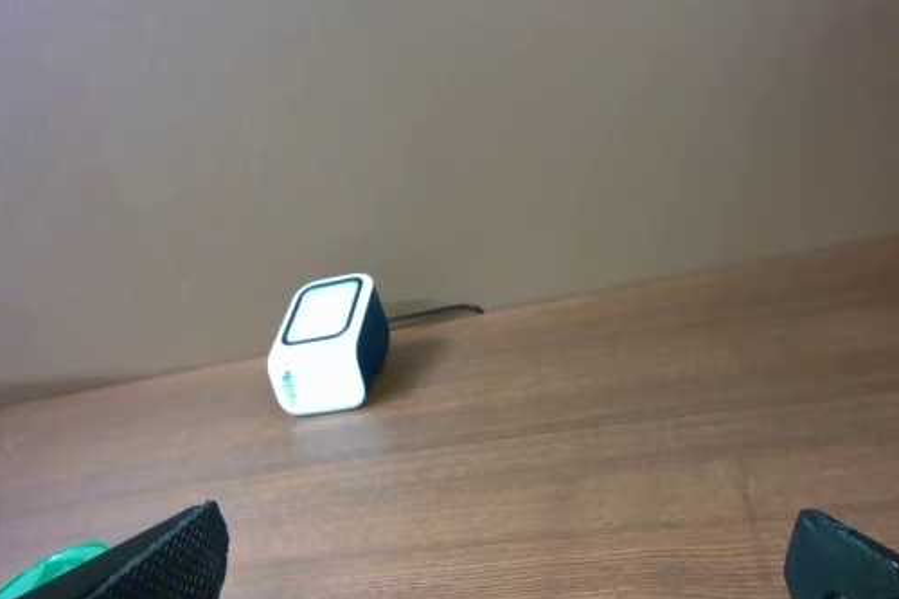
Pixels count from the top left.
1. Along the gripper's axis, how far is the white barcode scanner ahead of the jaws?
0.386 metres.
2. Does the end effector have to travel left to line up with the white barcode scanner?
Yes.
